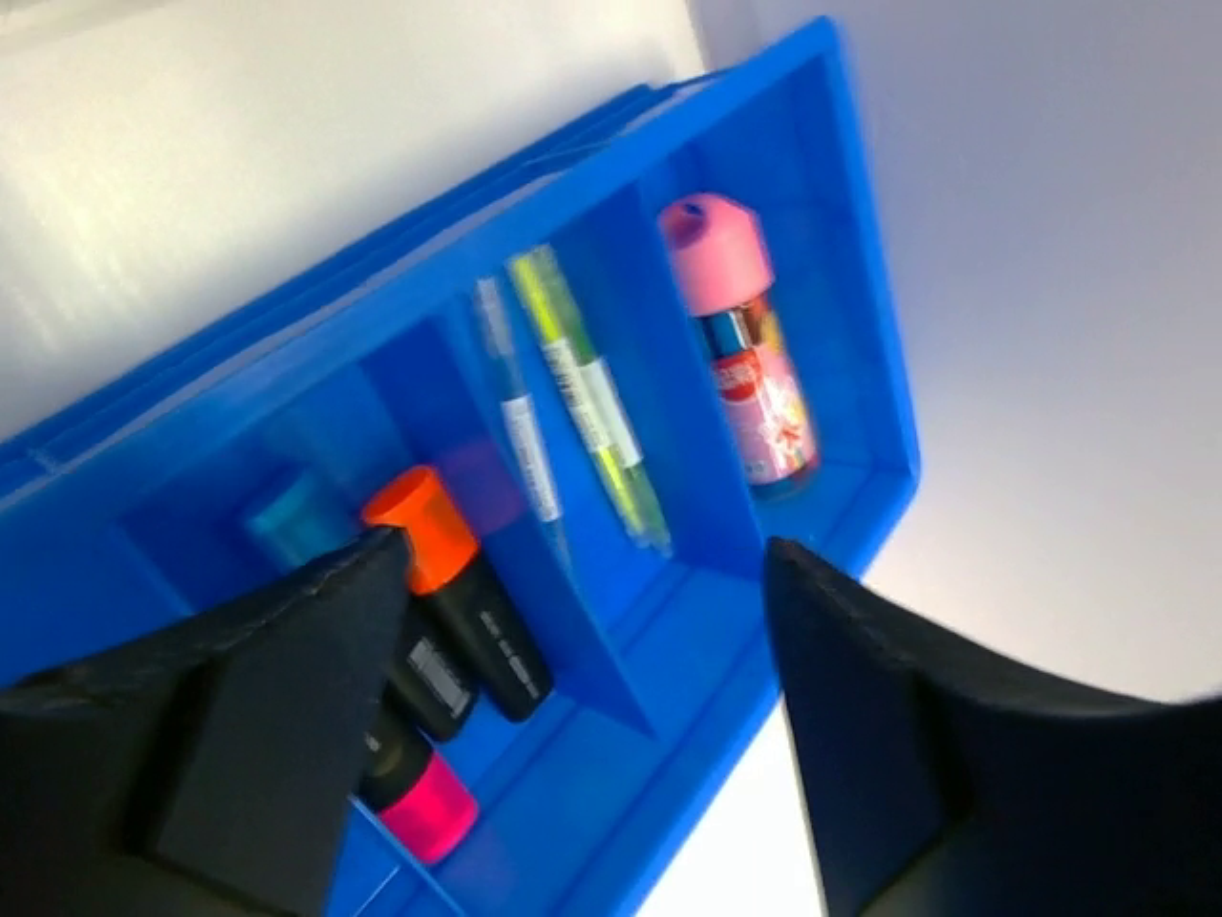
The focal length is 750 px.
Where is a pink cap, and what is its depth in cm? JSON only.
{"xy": [715, 239], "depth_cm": 28.2}
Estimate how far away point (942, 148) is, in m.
0.290
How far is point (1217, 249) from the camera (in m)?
0.254
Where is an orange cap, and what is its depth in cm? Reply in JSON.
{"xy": [413, 505], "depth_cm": 23.2}
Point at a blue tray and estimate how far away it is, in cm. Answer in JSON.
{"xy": [235, 392], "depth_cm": 13.0}
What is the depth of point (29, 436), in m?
0.174
